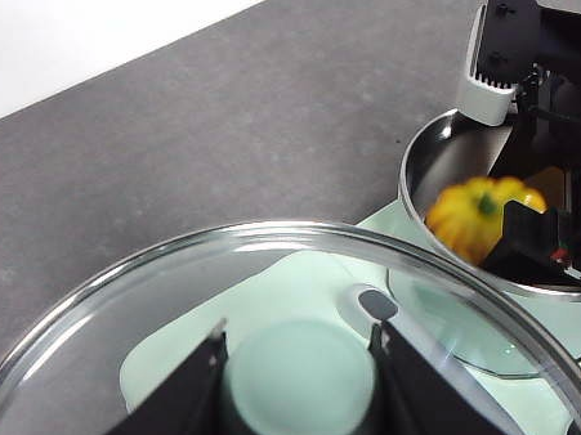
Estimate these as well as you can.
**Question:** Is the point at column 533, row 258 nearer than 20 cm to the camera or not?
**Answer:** no

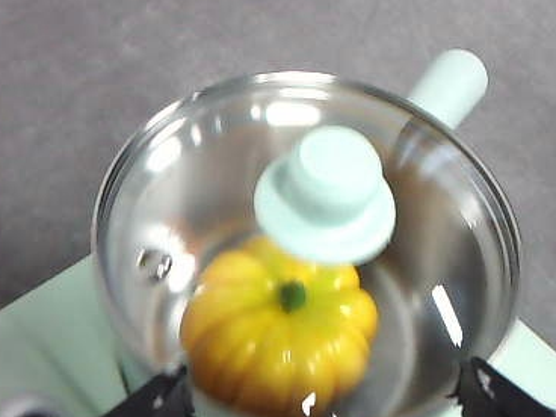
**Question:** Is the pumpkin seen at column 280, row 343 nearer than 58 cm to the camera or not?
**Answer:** yes

